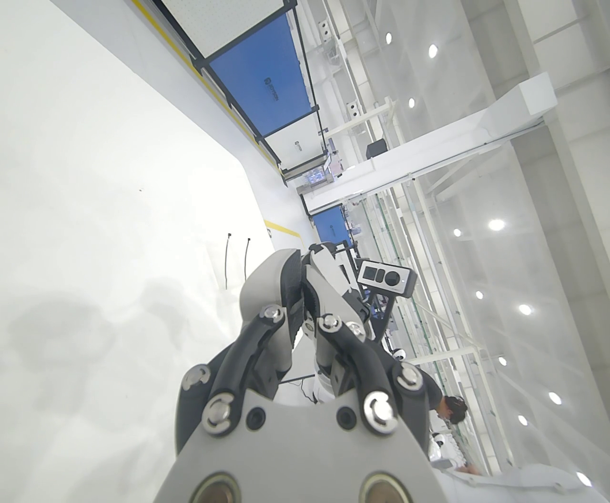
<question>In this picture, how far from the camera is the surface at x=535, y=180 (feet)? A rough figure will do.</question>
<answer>8 feet</answer>
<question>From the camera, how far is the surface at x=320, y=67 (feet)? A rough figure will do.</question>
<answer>13 feet</answer>
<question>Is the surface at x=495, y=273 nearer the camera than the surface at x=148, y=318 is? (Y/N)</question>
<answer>N</answer>
